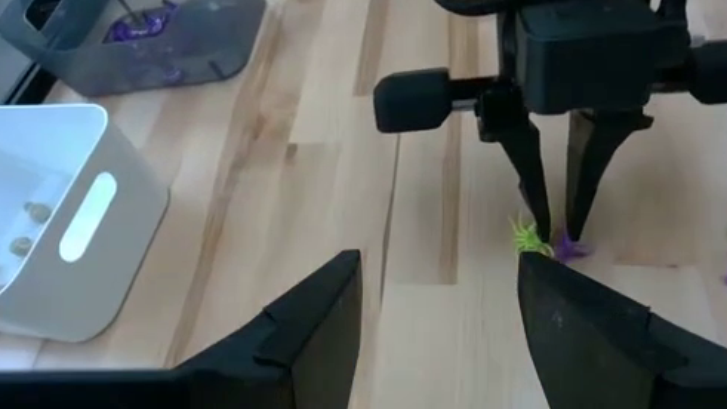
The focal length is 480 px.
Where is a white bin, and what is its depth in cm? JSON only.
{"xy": [11, 156], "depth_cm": 37.2}
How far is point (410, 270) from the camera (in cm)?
28.8
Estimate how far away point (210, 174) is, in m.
0.363
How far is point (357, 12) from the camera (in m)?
0.435
